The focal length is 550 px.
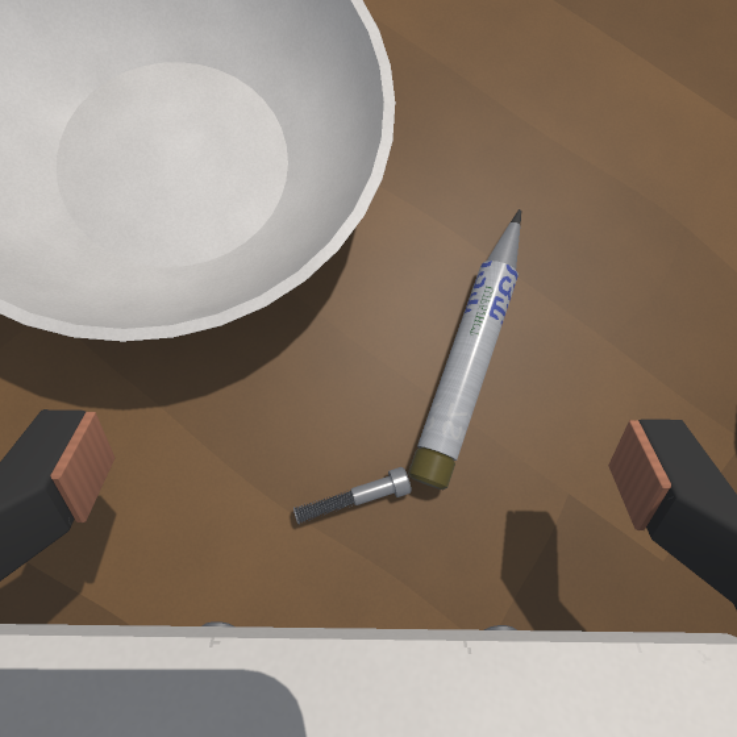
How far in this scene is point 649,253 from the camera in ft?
0.585

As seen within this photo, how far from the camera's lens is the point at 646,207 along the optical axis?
182mm

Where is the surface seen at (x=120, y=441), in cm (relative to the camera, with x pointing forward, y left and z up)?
(15.5, 7.0, -2.1)

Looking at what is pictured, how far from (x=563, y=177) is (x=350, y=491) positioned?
0.406 feet

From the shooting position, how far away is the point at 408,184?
0.177 m

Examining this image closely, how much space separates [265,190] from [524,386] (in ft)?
0.327

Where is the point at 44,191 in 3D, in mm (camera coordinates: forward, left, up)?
(162, 96, 52)

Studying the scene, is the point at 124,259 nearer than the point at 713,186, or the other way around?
the point at 124,259

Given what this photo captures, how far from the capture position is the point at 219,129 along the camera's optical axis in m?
0.172

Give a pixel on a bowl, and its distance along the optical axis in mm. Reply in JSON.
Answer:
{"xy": [180, 157], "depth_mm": 169}

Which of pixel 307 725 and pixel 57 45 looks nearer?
pixel 307 725

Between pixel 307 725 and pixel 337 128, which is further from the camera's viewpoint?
pixel 337 128

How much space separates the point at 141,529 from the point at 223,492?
2.4cm

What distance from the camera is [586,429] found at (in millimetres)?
165

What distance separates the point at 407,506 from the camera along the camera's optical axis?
0.515 feet

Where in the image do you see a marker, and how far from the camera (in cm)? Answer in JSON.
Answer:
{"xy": [467, 363], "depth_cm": 15.5}

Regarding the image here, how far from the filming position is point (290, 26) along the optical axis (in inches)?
6.52

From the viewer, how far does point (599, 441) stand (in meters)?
0.165

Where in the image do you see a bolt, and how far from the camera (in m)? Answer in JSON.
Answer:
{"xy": [358, 495], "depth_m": 0.150}

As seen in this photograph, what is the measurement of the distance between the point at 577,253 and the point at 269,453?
0.116 meters
